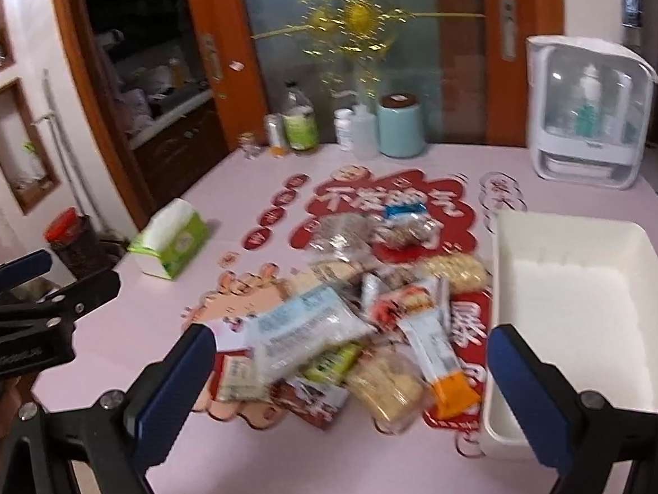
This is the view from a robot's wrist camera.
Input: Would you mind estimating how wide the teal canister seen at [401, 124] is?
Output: About 10.2 cm.
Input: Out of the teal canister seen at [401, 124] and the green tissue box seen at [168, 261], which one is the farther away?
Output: The teal canister, I'd say.
